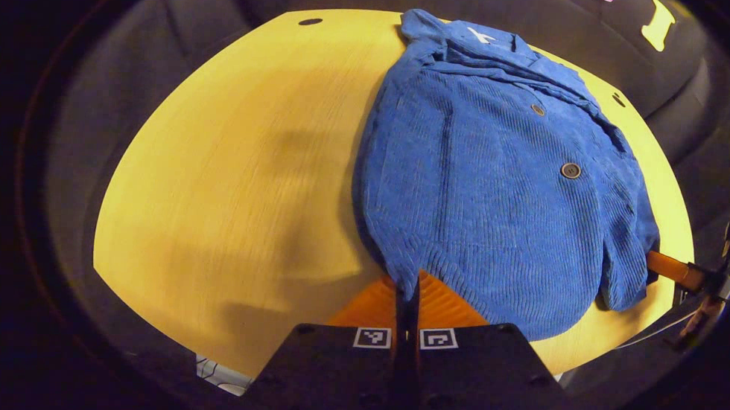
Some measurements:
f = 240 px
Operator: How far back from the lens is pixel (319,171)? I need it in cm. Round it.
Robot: Maybe 19 cm.
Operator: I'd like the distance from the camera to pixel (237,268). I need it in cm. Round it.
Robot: Pixel (237,268) sits about 16 cm away.
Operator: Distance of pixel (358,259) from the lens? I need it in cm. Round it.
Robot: Estimated at 16 cm.
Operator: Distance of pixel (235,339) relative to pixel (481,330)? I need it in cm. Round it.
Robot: Somewhere around 17 cm.
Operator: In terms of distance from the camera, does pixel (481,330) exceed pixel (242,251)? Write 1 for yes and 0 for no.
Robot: 0
